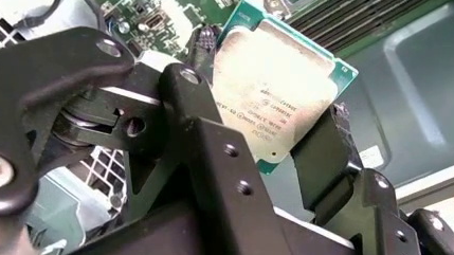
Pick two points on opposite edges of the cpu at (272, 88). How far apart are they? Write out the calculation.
Actual size: about 4.5 cm
Edge pixels: (218, 40), (313, 125)
Apparent size = sqrt((313 - 218)^2 + (125 - 40)^2) = 127 px
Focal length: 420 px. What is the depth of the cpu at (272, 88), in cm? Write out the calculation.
Depth = focal length * actual size / apparent size = 420 * 4.5 / 127 = 14.9 cm
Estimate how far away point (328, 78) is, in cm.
14.6
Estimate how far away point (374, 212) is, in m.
0.11
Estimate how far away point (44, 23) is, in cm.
31.1
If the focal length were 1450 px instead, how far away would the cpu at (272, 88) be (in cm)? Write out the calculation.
Depth = focal length * actual size / apparent size = 1450 * 4.5 / 127 = 51.4 cm
